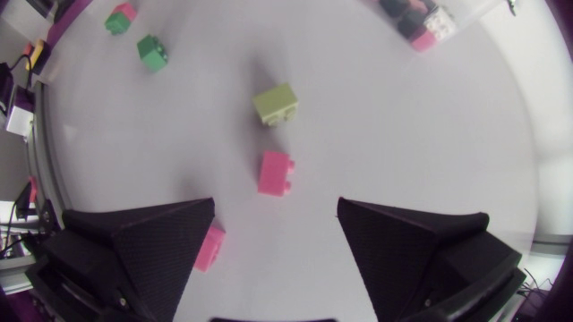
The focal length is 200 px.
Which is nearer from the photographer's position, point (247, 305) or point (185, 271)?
point (185, 271)

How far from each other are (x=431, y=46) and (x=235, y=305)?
0.41 meters

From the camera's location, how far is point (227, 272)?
0.16 metres

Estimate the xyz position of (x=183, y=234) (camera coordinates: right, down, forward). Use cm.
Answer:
(-3.8, 3.4, 7.1)

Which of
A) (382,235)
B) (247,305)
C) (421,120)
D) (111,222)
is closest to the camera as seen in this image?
(111,222)

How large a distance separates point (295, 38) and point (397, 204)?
0.665 ft

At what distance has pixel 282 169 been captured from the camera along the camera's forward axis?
145 millimetres

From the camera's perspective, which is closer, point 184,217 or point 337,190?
point 184,217

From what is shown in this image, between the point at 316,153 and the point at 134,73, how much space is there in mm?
230

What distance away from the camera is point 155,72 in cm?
18.9

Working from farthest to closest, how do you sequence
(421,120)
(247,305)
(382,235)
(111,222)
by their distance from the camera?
1. (421,120)
2. (247,305)
3. (382,235)
4. (111,222)

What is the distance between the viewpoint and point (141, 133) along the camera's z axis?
180 mm

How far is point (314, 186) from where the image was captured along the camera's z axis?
0.18 m

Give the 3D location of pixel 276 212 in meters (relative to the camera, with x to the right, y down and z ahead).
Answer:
(-0.002, 0.054, 0.172)

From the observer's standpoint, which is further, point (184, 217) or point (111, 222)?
point (184, 217)

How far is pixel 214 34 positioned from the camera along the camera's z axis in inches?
7.72

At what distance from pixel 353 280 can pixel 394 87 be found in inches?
8.21

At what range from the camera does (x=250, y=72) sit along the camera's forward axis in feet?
0.62

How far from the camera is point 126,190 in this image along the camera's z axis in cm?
17.1

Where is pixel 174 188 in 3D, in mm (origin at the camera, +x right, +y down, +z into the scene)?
(-99, 36, 173)

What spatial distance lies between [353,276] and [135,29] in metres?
0.41

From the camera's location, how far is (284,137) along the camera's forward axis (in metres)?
0.18

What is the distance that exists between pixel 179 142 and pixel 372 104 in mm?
195
